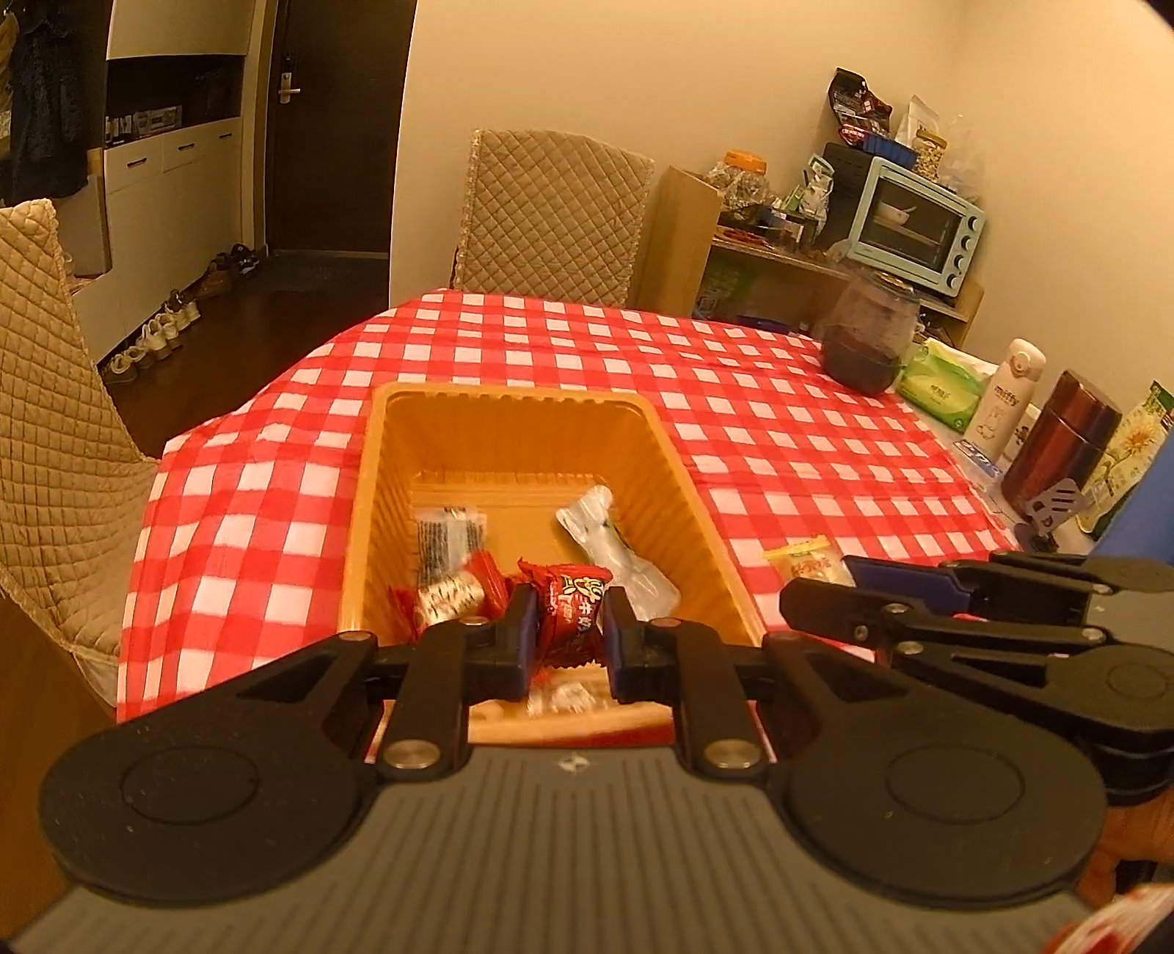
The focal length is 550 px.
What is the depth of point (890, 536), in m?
0.465
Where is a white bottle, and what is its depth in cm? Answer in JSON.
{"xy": [1006, 397], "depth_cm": 57.7}
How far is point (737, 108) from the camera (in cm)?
125.5
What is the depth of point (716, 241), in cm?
112.1
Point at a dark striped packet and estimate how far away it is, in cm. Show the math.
Location: (448, 533)
Endpoints: (418, 548), (483, 546)
Size in pixels = sqrt((483 - 418)^2 + (548 - 546)^2) = 65 px
True size: about 4.3 cm
Depth = focal length * true size / size in pixels = 550 * 4.3 / 65 = 36.4 cm
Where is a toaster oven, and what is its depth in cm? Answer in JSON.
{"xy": [918, 228], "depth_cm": 121.6}
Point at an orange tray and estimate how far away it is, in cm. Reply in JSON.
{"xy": [514, 412], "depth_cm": 42.1}
